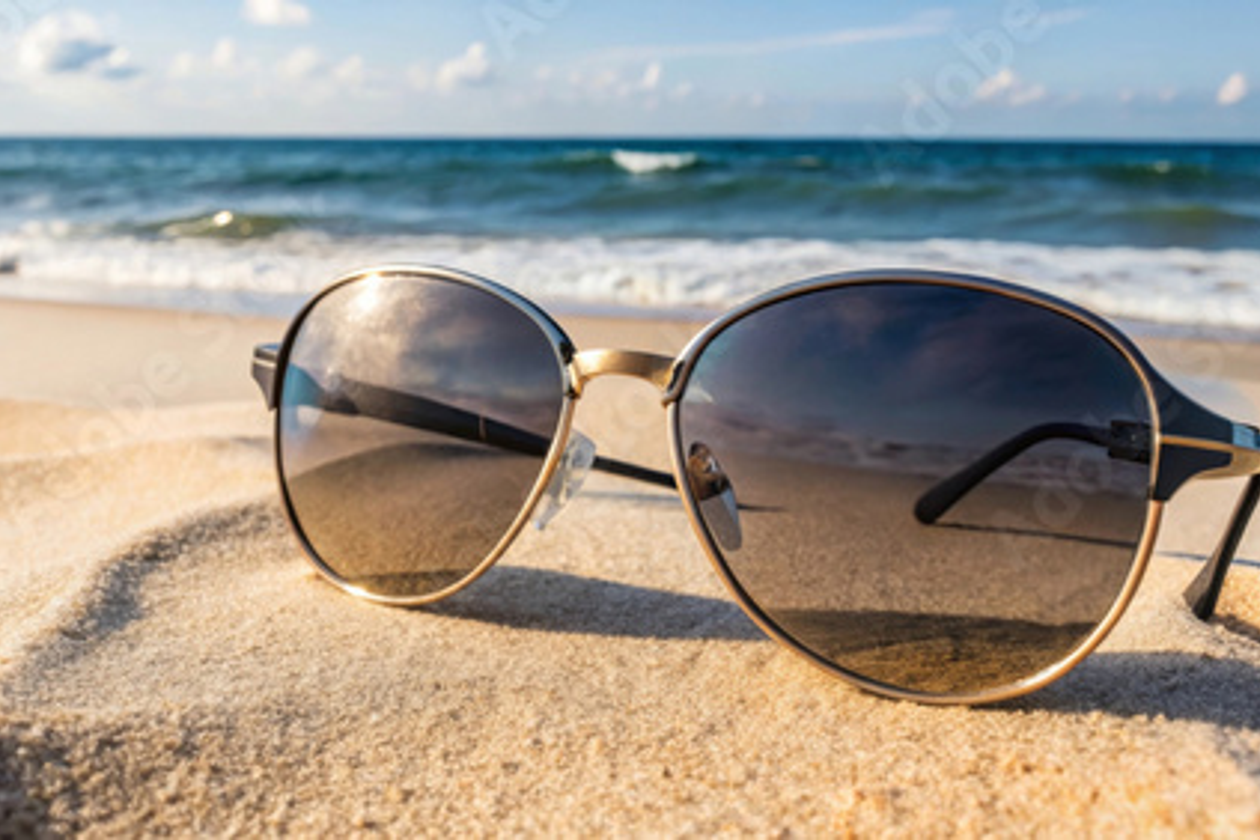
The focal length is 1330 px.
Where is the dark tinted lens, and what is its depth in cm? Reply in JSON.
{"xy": [907, 457], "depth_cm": 17.4}
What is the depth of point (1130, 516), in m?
0.15
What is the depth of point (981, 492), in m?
0.17
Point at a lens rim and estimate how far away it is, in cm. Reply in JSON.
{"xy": [918, 281], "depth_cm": 16.4}
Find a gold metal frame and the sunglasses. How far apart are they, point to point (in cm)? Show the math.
Gold metal frame: at (674, 391), depth ~ 17.5 cm
Sunglasses: at (781, 463), depth ~ 17.7 cm
Offset in the image plane ~ 1.7 cm
Depth offset = 17.7 - 17.5 = 0.2 cm
Straight-line distance = sqrt(offset in the image plane**2 + depth offset**2) = sqrt(1.7**2 + 0.2**2) = 1.7 cm
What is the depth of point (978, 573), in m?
0.17
